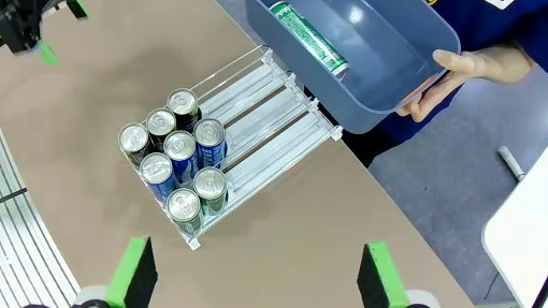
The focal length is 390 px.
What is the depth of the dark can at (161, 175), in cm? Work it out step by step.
Real span ≈ 4.6 cm
Edges: (148, 184), (172, 168)
Span in the image = √((172 − 148)² + (184 − 168)²) = 29 px
Distance from the camera = focal length × real span ÷ span in the image = 390 × 4.6 ÷ 29 = 61.9 cm
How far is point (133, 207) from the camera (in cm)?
71.0
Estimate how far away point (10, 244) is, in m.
0.777
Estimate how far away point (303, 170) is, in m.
0.759
